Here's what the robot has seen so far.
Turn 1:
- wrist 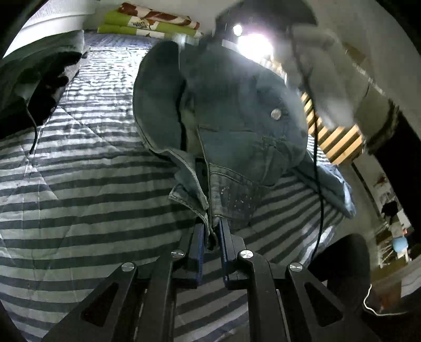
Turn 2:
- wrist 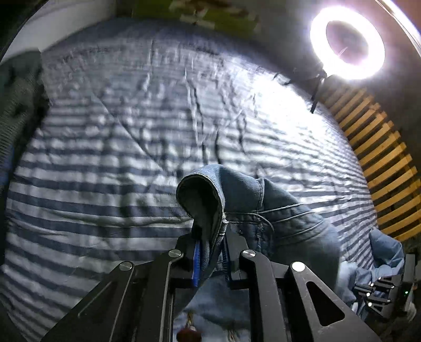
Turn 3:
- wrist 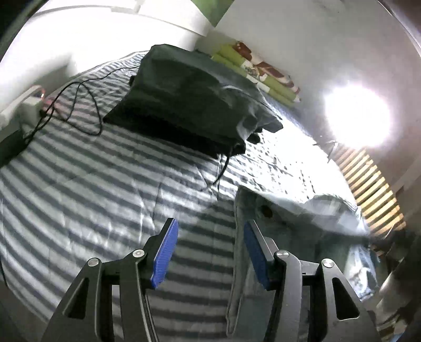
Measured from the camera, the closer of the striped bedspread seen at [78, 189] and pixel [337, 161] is the striped bedspread seen at [78, 189].
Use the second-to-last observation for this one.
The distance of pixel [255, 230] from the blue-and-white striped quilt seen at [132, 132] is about 18.2 centimetres.
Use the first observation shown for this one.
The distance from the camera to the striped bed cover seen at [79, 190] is 14.4 centimetres.
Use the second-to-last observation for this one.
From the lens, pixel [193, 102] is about 24.8 centimetres away.
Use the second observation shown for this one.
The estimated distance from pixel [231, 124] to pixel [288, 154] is 11.9 centimetres.
